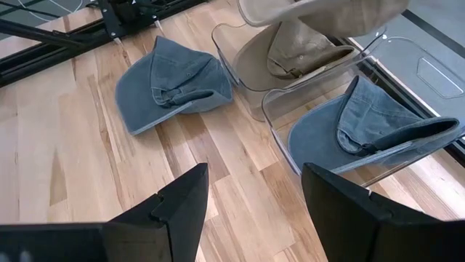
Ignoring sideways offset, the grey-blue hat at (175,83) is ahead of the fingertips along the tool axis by 39.3 cm.
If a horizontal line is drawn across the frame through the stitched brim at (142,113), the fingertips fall below it.
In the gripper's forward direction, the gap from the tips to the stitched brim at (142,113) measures 34.5 cm.
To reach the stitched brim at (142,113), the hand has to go left.
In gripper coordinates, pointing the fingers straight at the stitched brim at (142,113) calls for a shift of 19.4 cm to the left and 7.3 cm down.
